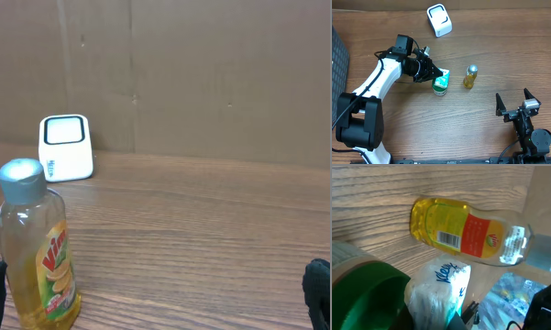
The distance from the tissue pack seen at (x=437, y=295) to the spot at (x=376, y=298) is 0.06 meters.
The distance from the spot at (x=528, y=211) to the spot at (x=499, y=232) is 0.73 meters.
The distance from the spot at (x=393, y=166) to the spot at (x=429, y=172) is 0.06 meters.
The distance from the spot at (x=539, y=286) to the spot at (x=479, y=259) is 0.84 meters.
